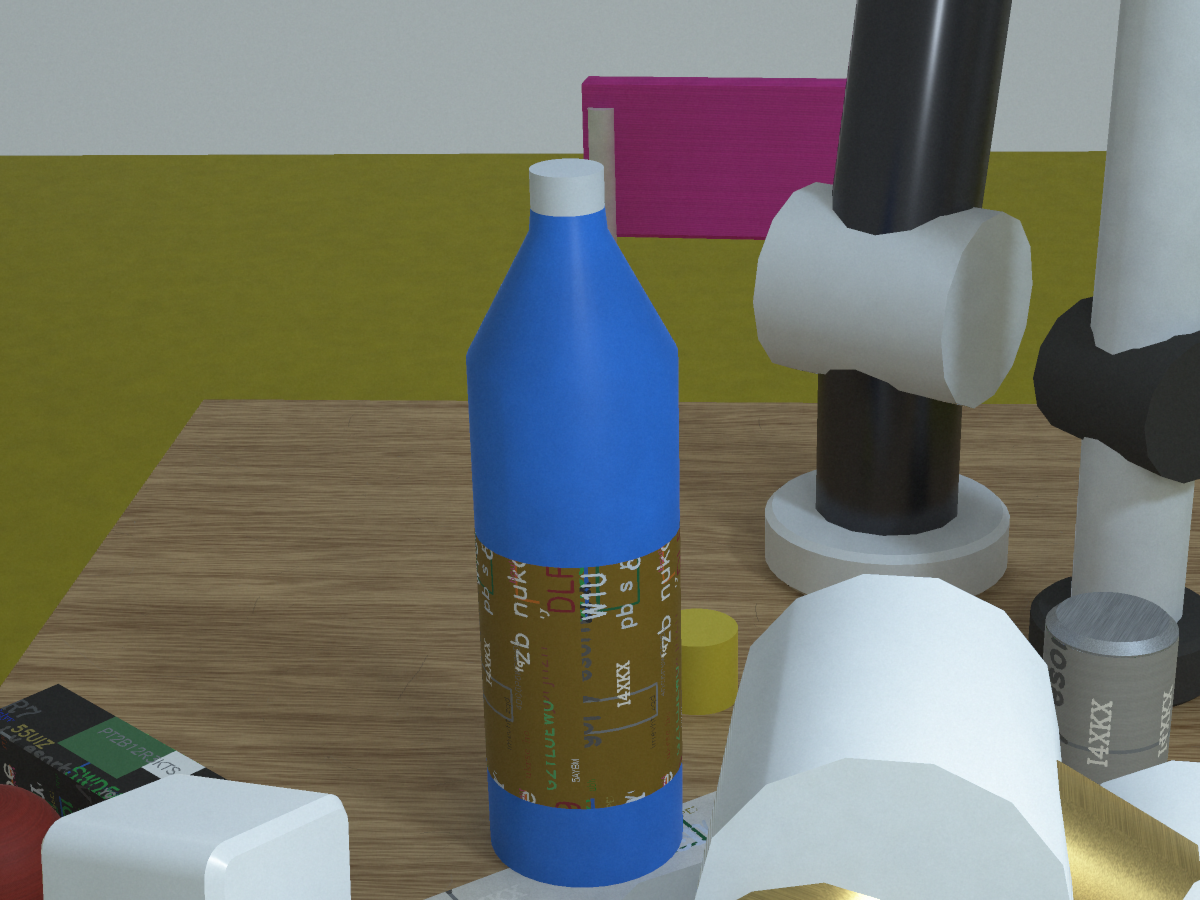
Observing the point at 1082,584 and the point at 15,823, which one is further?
the point at 1082,584

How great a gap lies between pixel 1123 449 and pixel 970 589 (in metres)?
0.176

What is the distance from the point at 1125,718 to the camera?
82.5 centimetres

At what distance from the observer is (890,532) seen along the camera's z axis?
1148mm

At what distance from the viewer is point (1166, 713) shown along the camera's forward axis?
0.835 m

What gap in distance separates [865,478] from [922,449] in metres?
0.035

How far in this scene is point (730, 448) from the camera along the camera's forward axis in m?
1.363

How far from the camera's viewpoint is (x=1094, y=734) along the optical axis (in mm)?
830

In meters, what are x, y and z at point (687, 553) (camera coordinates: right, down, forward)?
(0.052, 0.061, 1.215)

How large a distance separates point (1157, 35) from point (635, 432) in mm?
313

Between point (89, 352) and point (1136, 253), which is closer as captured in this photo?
point (1136, 253)

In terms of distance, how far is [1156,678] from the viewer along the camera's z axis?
0.822 meters

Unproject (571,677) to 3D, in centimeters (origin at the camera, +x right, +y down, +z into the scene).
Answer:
(-1.2, 9.5, 86.2)

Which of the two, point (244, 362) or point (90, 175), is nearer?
point (244, 362)

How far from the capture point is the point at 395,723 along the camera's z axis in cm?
103.8

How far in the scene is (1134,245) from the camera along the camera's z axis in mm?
964

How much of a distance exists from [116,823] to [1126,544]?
2.089ft
